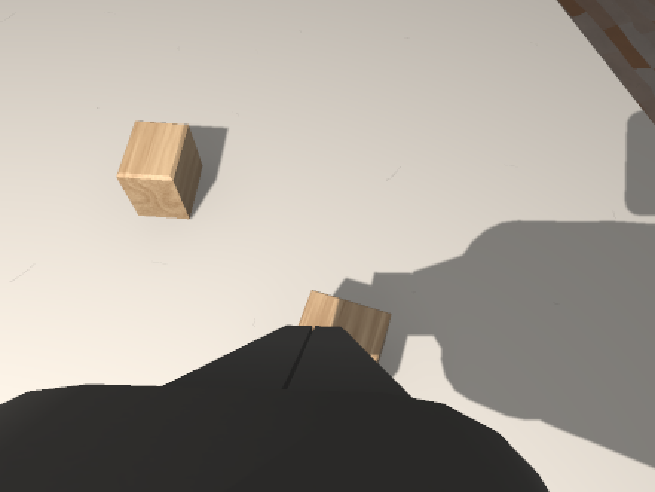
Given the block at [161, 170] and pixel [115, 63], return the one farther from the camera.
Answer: Pixel [115, 63].
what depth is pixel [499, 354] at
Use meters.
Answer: Approximately 0.249 meters.
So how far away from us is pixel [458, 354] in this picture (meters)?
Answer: Approximately 0.249 meters.
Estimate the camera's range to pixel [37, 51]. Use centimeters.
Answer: Approximately 34.9 centimeters.
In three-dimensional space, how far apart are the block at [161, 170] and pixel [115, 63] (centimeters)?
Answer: Approximately 12.7 centimeters.
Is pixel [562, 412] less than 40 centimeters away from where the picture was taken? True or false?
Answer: True.
